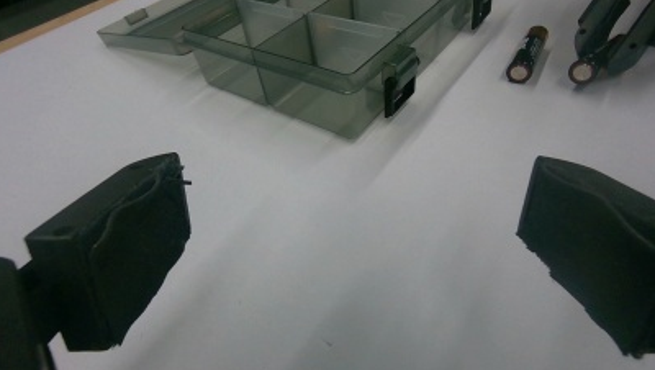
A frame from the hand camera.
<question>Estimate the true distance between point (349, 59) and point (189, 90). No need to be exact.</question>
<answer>Around 5 inches.</answer>
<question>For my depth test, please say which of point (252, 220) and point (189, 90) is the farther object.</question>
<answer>Point (189, 90).</answer>
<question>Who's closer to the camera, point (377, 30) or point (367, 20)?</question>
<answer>Point (377, 30).</answer>
